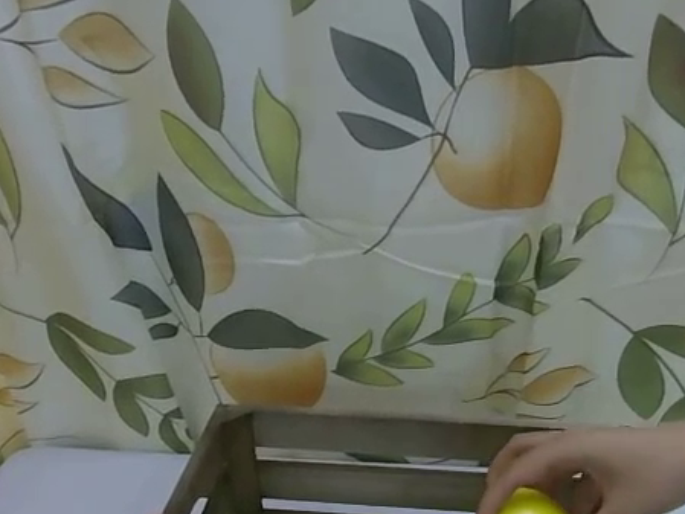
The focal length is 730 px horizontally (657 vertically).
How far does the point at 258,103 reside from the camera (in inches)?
21.00

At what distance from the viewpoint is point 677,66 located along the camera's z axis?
19.84 inches

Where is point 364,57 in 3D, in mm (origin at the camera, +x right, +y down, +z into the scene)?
(15, -144, 515)

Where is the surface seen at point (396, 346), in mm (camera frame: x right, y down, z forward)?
(46, 85, 620)

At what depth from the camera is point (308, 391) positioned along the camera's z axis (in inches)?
25.46

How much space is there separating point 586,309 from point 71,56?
443 millimetres

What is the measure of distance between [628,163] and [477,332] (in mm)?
189

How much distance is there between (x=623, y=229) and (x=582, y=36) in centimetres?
16.0

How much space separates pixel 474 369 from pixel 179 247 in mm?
278

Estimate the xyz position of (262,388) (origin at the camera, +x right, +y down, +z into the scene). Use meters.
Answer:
(-0.073, 0.132, 0.655)

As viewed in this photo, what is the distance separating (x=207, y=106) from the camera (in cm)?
53.9

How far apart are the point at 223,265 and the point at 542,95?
0.280m

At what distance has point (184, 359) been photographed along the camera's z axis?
0.680 m

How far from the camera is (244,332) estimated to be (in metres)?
0.639

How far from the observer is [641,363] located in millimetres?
610

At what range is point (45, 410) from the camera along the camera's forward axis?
70.7 cm

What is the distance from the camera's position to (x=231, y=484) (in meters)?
0.538
